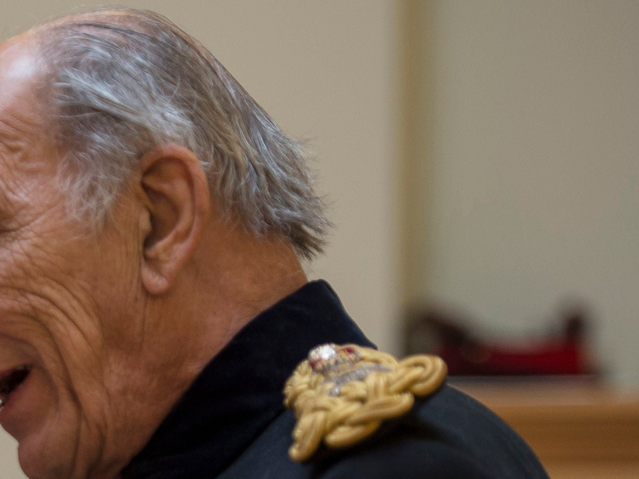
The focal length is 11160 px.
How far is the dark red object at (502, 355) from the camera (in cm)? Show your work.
Opposite edges: (406, 343), (586, 341)
Actual size ≈ 15.0 cm
Size in the image = √((586 − 406)² + (343 − 341)²) = 180 px
Depth = focal length × actual size ÷ size in the image = 11160 × 15.0 ÷ 180 = 930.0 cm
